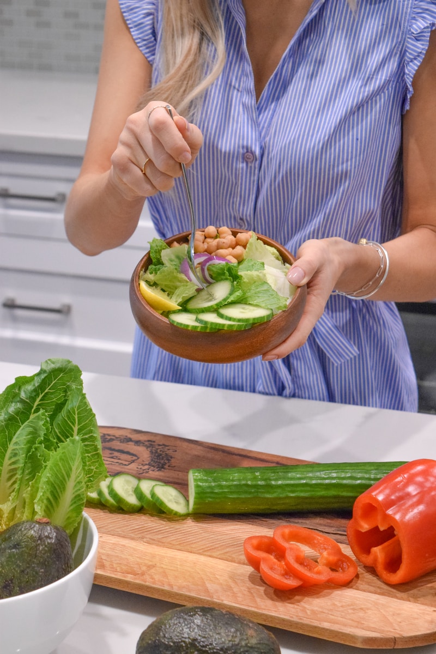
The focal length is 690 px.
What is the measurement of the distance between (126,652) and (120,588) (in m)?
0.09

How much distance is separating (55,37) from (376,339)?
213 cm

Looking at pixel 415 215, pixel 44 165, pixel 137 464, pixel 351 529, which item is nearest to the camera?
pixel 351 529

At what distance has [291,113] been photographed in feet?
3.90

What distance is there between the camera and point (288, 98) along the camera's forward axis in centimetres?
120

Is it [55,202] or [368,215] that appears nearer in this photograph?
[368,215]

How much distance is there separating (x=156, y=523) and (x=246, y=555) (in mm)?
149

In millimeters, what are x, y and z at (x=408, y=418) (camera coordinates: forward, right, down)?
(1156, 318, 152)

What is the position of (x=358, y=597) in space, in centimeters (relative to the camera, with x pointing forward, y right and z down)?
(76, 16, 30)

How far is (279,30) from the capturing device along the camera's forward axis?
1.24m

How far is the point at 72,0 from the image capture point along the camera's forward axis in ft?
8.84

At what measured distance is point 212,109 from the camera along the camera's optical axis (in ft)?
3.93

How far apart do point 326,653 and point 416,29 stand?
3.09 feet

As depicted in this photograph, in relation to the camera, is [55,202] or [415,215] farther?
[55,202]

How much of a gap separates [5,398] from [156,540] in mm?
287

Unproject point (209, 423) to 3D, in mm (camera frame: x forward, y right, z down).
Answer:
(1146, -14, 159)

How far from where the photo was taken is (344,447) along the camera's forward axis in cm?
108

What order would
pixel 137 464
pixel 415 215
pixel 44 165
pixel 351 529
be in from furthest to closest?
1. pixel 44 165
2. pixel 415 215
3. pixel 137 464
4. pixel 351 529

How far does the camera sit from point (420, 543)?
0.79 meters

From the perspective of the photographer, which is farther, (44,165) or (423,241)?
(44,165)

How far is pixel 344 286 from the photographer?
1.13 m

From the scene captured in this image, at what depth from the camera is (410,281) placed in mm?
1197

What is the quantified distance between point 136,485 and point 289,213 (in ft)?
1.85
